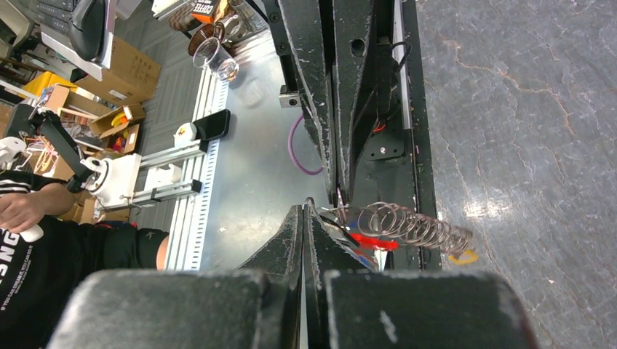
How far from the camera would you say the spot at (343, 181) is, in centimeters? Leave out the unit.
17

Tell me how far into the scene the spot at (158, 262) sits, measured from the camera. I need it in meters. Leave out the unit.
0.82

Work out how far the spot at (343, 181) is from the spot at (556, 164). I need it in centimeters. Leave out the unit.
40

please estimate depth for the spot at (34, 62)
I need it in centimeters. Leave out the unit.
406

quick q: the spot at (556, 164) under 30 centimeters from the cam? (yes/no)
No.

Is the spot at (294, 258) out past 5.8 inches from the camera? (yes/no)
No.

